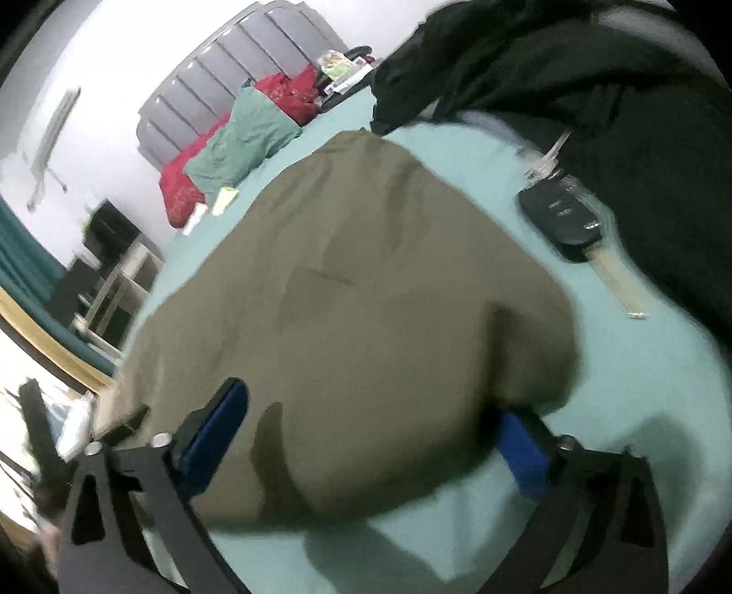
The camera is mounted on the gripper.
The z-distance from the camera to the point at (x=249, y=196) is 28.4 in.
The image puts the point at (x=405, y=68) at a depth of 12.2 in.
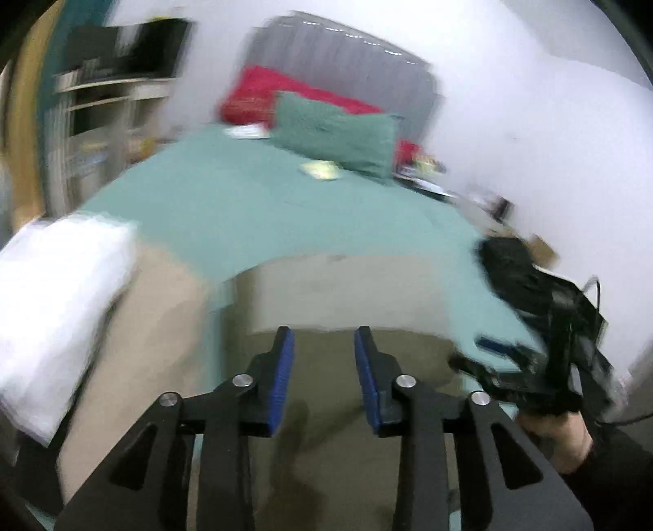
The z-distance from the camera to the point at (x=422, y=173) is 50.6 in.
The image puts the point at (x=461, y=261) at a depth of 28.6 in.
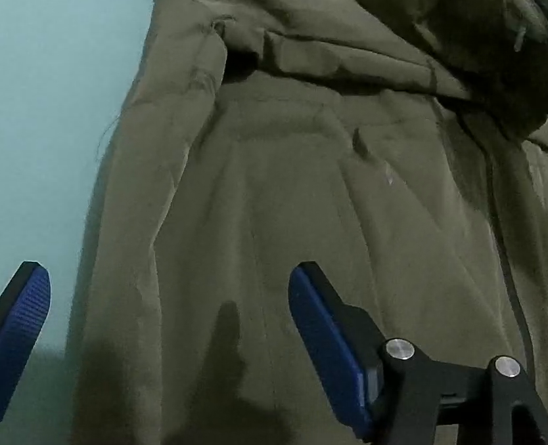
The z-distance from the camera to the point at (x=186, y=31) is 5.9 in.
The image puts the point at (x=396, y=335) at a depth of 6.2 in.
